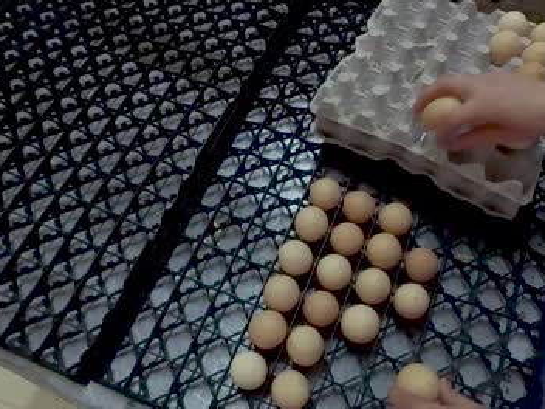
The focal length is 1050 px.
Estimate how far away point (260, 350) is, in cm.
111.7
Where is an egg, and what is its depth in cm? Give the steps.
Pixel: (418, 381)
Edges: (400, 372), (438, 391)
Size in pixels = √((438 − 400)² + (391 − 372)²) = 42 px
Real size ≈ 4.4 cm
Distance from the camera = focal length × real size ÷ size in pixels = 1050 × 4.4 ÷ 42 = 110.0 cm
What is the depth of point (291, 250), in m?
1.16
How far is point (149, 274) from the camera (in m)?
1.15
